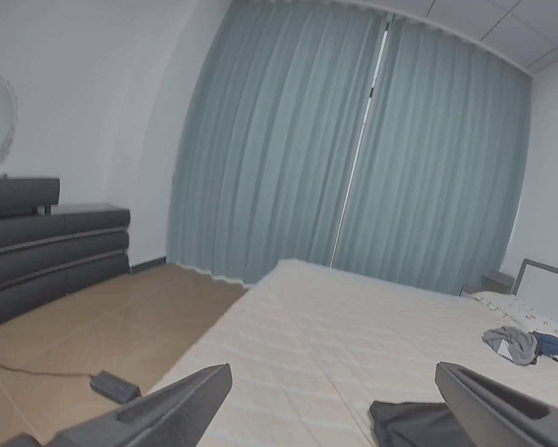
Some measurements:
Looking at this photo, what's the depth of the point at <285, 410>, in m? 0.34
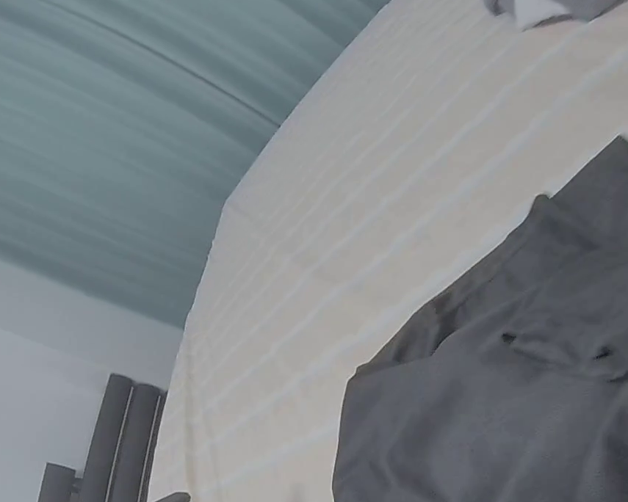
Looking at this photo, what's the depth of the point at <272, 114>, in m? 1.64
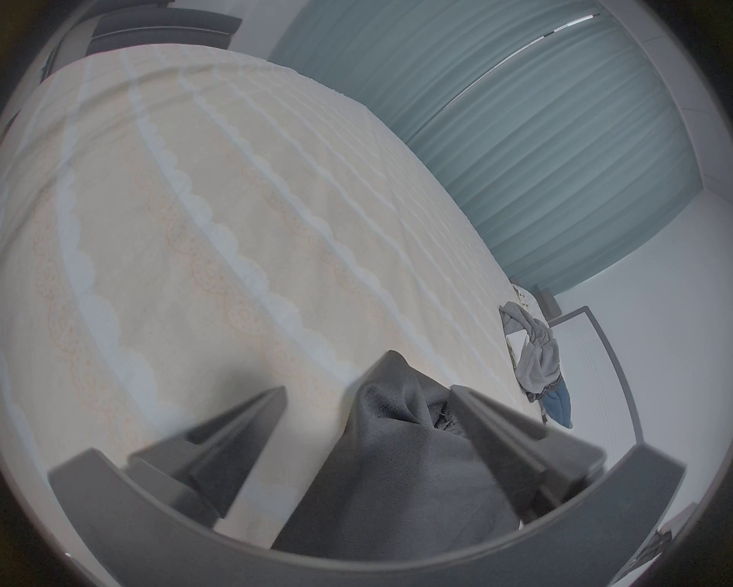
Looking at this photo, what's the depth of the point at <362, 322>, in m? 0.14
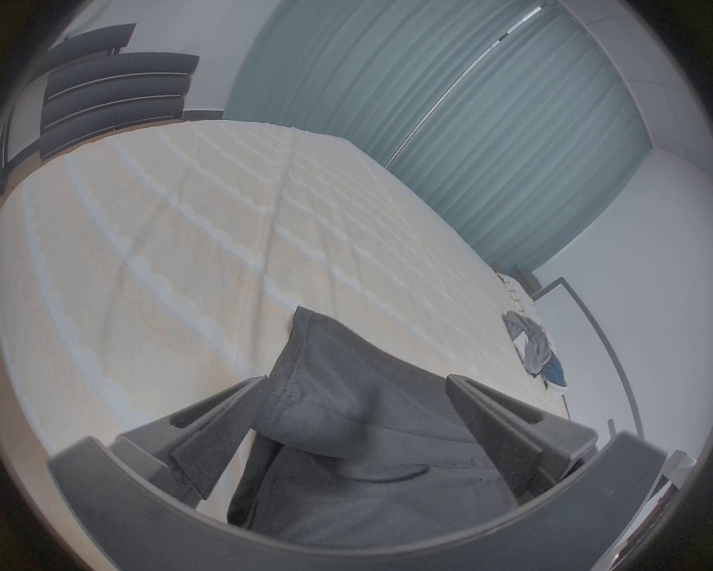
Looking at this photo, what's the depth of the point at <207, 206>, in m? 0.17
